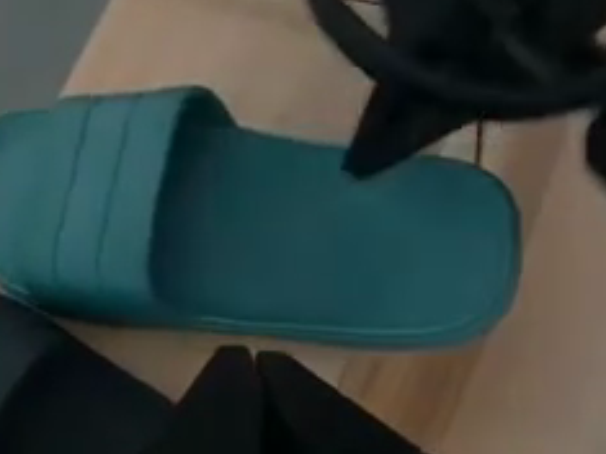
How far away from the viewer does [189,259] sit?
1.182ft

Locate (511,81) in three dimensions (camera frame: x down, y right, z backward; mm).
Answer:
(-46, 64, -276)

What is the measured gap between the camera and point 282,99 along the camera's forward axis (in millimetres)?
579

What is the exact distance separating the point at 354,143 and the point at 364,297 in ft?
0.206

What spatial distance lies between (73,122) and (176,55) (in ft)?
0.838

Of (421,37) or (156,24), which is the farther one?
(156,24)

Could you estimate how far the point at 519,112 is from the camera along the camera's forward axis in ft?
0.902

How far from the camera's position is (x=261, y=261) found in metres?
0.360

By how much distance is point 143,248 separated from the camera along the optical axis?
1.090ft

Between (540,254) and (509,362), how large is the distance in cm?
6.7

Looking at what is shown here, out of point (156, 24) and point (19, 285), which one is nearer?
point (19, 285)

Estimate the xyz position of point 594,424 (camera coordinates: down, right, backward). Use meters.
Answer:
(0.107, 0.154, -0.473)

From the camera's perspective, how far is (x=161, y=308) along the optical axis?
0.346m

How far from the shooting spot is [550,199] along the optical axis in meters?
0.524

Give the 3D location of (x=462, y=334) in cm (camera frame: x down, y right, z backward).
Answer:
(4.2, 6.0, -33.6)

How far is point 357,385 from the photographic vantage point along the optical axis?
1.641 feet

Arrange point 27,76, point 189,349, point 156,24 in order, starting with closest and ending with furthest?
point 189,349 < point 156,24 < point 27,76

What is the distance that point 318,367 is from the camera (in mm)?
507

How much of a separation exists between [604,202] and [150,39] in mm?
329

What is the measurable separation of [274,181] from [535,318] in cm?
20.6

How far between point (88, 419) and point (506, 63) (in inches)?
8.12

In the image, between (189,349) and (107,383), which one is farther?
(189,349)

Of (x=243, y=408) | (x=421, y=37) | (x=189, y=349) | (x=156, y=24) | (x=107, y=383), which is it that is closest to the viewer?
(x=243, y=408)
